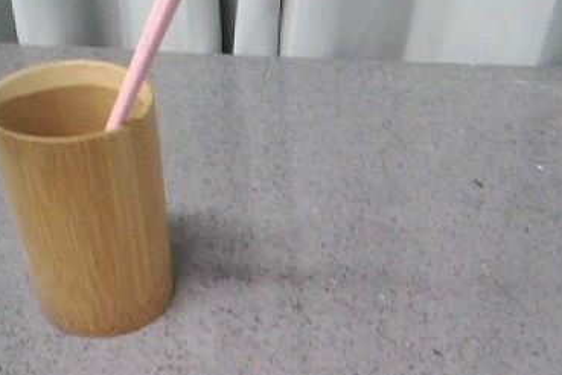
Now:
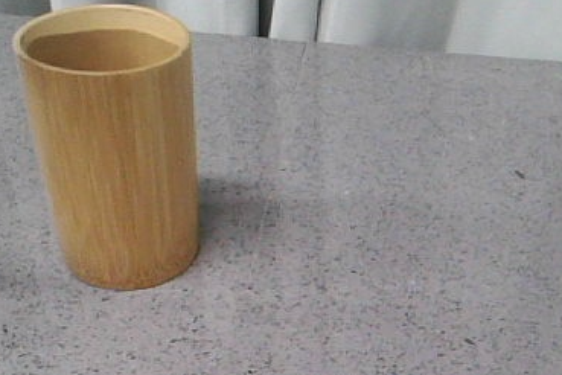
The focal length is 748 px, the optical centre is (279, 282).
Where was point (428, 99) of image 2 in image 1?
[390, 111]
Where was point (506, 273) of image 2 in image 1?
[469, 283]
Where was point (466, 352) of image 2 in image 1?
[435, 363]
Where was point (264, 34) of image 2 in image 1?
[228, 46]
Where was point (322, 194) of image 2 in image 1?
[292, 213]
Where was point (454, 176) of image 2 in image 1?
[417, 187]
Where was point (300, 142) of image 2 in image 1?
[269, 161]
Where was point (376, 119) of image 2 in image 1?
[341, 133]
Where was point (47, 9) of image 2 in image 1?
[13, 33]
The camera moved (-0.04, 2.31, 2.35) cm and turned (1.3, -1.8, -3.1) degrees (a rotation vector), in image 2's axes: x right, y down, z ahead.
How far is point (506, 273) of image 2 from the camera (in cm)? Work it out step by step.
In image 1: (469, 283)
Lens distortion: small
With the camera's turn undone = (469, 283) rotated by (-1.3, 1.8, 3.1) degrees = (494, 311)
Parallax in y = 311 - 273 = 38 px
Pixels from centre = 311 - 282 = 29 px
Depth = (focal length × move down - pixels from centre × move ahead) / parallax = (748 × 2.31 - 29 × 2.35) / 38 = (1727.88 - 68.15) / 38 = 1659.73 / 38 = 43.7 cm
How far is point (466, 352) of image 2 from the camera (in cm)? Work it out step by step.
In image 1: (435, 363)
Lens distortion: small
With the camera's turn undone = (435, 363) rotated by (-1.3, 1.8, 3.1) degrees = (455, 390)
Parallax in y = 390 - 352 = 38 px
Pixels from centre = 390 - 282 = 108 px
Depth = (focal length × move down - pixels from centre × move ahead) / parallax = (748 × 2.31 - 108 × 2.35) / 38 = (1727.88 - 253.8) / 38 = 1474.08 / 38 = 38.8 cm
